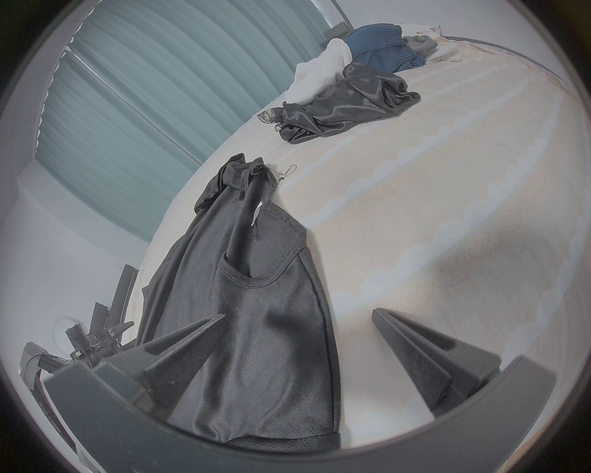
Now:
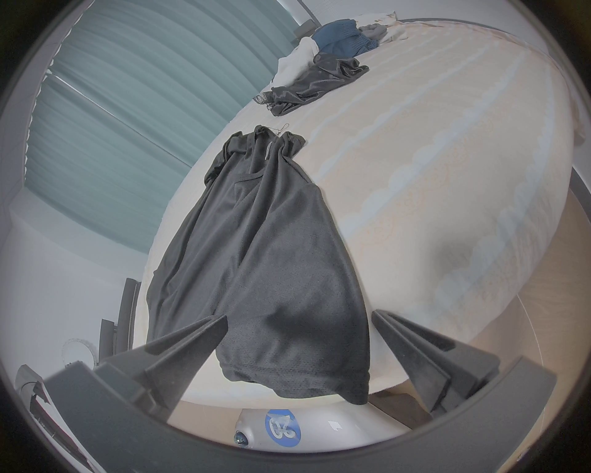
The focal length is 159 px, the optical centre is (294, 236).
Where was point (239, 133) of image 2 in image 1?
[240, 157]
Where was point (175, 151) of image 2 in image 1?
[187, 145]
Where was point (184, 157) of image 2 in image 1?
[195, 153]
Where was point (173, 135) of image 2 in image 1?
[186, 129]
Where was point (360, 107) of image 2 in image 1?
[409, 180]
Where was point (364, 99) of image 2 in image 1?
[416, 164]
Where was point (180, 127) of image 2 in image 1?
[193, 121]
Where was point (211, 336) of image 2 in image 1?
on the gripper
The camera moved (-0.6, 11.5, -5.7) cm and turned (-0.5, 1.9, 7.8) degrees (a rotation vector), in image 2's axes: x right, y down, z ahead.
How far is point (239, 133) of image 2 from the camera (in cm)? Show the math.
Match in image 1: (240, 157)
Lens distortion: too large to triangulate
Estimated depth ≈ 34.2 cm
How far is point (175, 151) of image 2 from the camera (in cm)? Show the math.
Match in image 1: (187, 145)
Lens distortion: too large to triangulate
Estimated depth ≈ 122.3 cm
